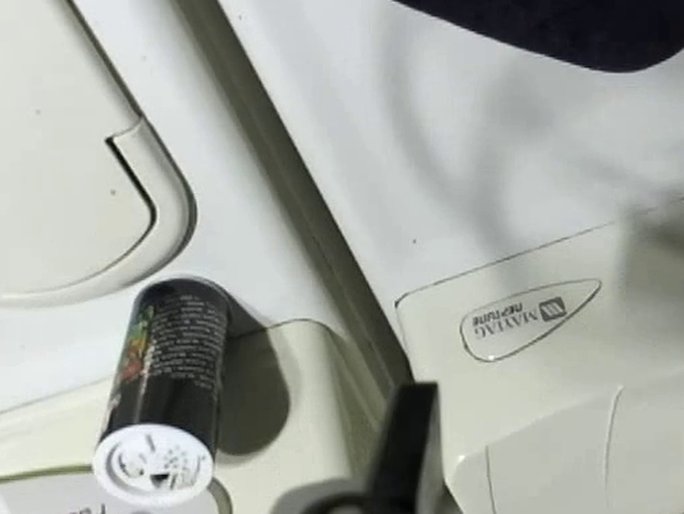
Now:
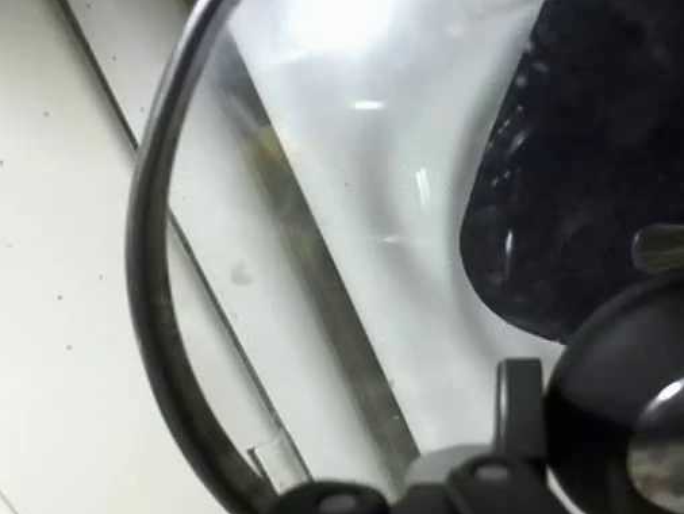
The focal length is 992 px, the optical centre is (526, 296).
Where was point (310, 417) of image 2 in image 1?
[171, 105]
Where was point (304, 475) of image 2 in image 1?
[174, 174]
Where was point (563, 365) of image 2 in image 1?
moved
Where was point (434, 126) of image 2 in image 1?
out of view
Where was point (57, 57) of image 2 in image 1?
out of view
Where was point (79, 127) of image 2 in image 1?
out of view
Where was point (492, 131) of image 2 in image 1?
out of view
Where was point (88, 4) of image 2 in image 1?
out of view
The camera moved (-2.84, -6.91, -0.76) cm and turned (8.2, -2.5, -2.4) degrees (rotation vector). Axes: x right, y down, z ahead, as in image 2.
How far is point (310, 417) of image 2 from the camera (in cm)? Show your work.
In image 1: (171, 105)
Lens distortion: small
Without the rotation = (171, 105) rotated by (-8.2, 2.5, 2.4) degrees = (230, 238)
Shift in y = 238 - 417 = -179 px
Pixels from centre = 238 - 296 = -58 px
Depth = (focal length * move down - pixels from centre * move ahead) / shift = (992 * (-6.91) - (-58) * (-0.76)) / (-179) = (-6854.72 - 44.08) / (-179) = -6898.8 / (-179) = 38.5 cm
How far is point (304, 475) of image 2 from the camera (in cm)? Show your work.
In image 1: (174, 174)
Lens distortion: small
Without the rotation = (174, 174) rotated by (-8.2, 2.5, 2.4) degrees = (227, 304)
Shift in y = 304 - 475 = -171 px
Pixels from centre = 304 - 296 = 8 px
Depth = (focal length * move down - pixels from centre * move ahead) / shift = (992 * (-6.91) - 8 * (-0.76)) / (-171) = (-6854.72 - (-6.08)) / (-171) = -6848.64 / (-171) = 40.1 cm
